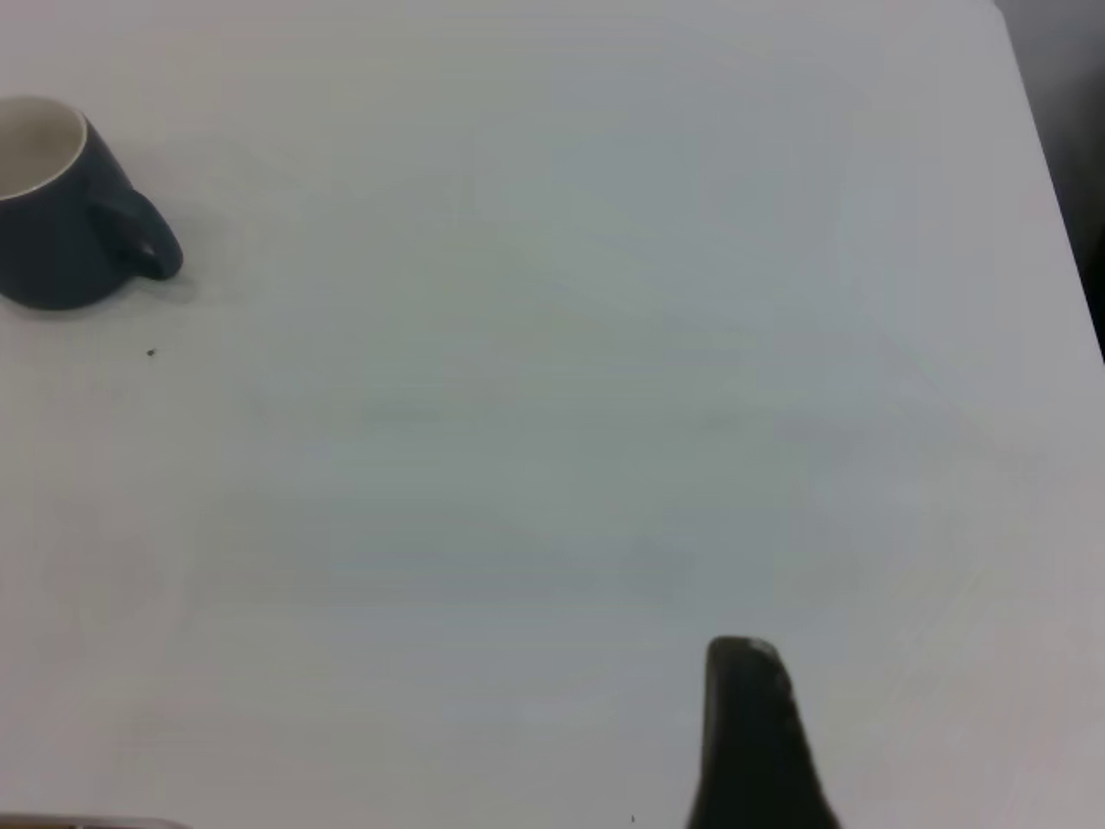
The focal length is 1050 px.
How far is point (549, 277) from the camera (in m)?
0.597
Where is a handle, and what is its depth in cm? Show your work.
Position in the image: (140, 240)
Edge pixels: (114, 190), (158, 278)
Apparent span = √((158 − 114)² + (278 − 190)²) = 98 px
True span ≈ 5.4 cm
Depth = focal length × true span / apparent span = 1050 × 5.4 / 98 = 57.9 cm
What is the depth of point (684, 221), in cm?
61.7
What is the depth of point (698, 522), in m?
0.514
